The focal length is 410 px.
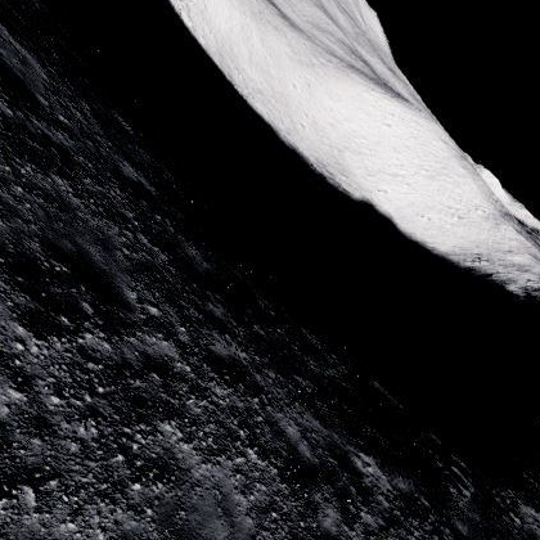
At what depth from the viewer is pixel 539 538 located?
14.7m

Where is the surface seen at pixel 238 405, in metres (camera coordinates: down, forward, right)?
(2.17, 6.64, -0.46)

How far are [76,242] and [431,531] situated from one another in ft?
31.2

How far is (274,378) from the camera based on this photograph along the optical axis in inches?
318

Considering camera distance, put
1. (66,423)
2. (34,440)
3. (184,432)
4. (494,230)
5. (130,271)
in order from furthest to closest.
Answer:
1. (494,230)
2. (130,271)
3. (184,432)
4. (66,423)
5. (34,440)

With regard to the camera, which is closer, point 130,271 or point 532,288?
point 130,271

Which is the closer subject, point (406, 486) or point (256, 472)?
point (256, 472)

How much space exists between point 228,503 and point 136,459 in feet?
4.60

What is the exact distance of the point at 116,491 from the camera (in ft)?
14.0

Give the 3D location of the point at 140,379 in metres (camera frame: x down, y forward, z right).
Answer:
(1.40, 5.41, -1.61)

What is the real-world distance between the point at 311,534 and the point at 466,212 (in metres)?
78.8

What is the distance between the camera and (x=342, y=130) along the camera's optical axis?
3055 inches

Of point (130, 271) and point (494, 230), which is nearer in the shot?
point (130, 271)

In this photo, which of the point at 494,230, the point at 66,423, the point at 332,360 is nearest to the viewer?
the point at 66,423

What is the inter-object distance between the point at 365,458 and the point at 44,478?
271 inches

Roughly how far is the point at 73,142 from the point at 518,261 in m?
75.1

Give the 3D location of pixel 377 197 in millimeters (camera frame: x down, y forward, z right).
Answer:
(-13140, 73082, 19824)

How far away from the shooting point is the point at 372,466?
349 inches

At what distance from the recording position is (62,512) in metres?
3.78

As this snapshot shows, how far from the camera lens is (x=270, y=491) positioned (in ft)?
19.6

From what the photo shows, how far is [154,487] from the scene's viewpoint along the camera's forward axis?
4.61 metres

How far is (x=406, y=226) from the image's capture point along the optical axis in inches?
2781

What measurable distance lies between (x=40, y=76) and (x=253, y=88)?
63726 millimetres
